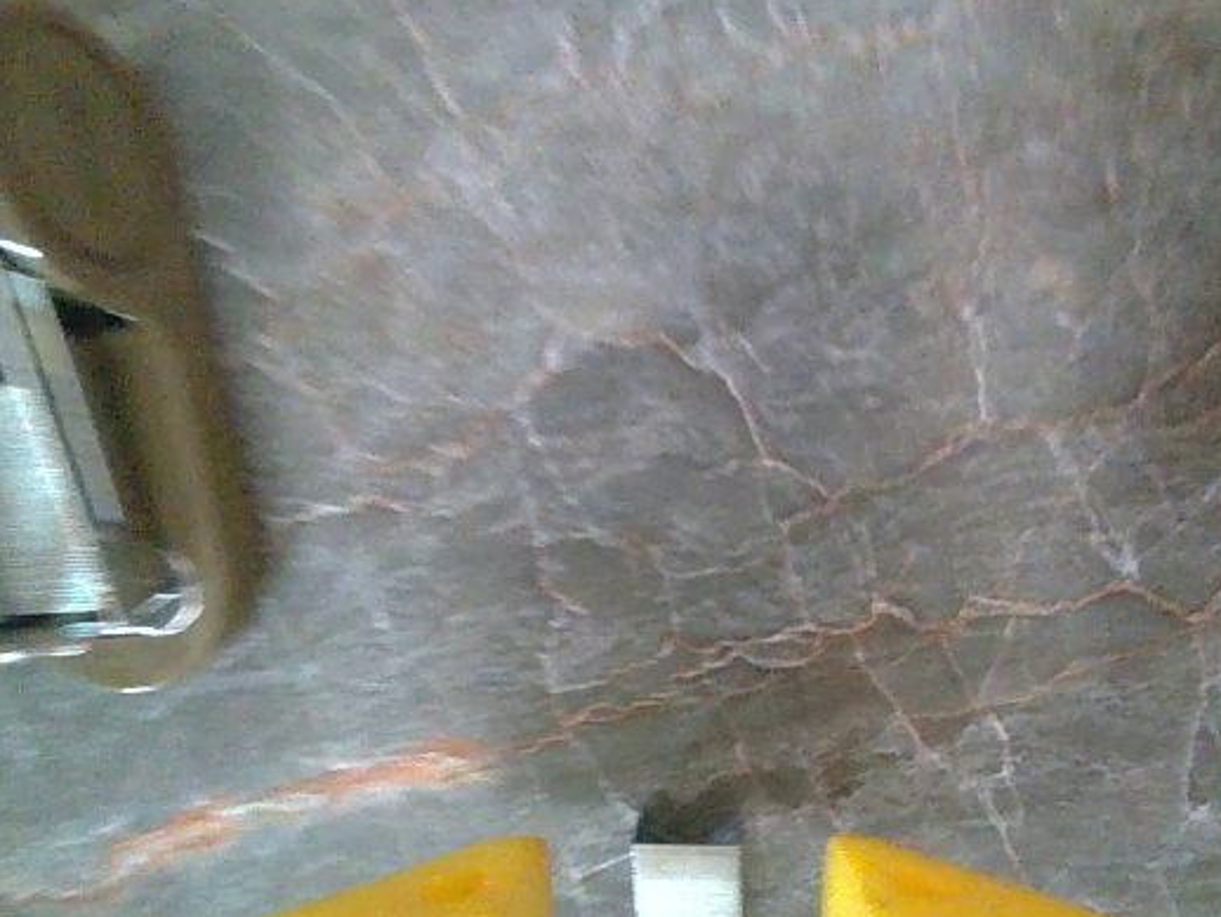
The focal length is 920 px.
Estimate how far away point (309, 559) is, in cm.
10.4
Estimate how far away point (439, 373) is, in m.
0.098
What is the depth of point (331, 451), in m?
0.101
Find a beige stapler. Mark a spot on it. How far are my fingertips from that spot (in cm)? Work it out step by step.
Where the fingertips would meet: pixel (689, 881), depth ≈ 9.3 cm
Beige stapler: pixel (88, 512), depth ≈ 8.7 cm
Ahead = object depth − fingertip depth = 8.7 − 9.3 = -0.6 cm
Right of the fingertips ≈ -5.7 cm
Down from the fingertips ≈ -3.7 cm
Total distance = √(ahead² + right² + down²) = √((-0.6)² + (-5.7)² + (-3.7)²) = 6.8 cm
